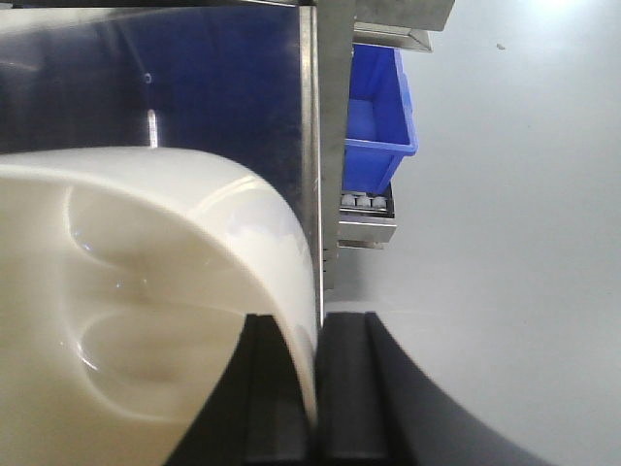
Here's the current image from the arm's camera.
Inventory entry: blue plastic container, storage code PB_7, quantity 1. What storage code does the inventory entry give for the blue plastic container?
The storage code given is PB_7.

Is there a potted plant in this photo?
No, there isn't.

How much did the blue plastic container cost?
Can't tell from the photo.

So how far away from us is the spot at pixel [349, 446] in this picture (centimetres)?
Roughly 7.5cm

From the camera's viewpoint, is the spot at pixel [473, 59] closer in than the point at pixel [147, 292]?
Nope

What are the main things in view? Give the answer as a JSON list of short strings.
["large cream-coloured rounded object", "black gripper parts", "blue plastic container", "dark blue shiny surface with a metal edge", "plain grey surface"]

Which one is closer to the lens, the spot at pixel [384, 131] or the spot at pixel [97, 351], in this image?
The spot at pixel [97, 351]

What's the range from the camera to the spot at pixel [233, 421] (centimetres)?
Roughly 7.6cm

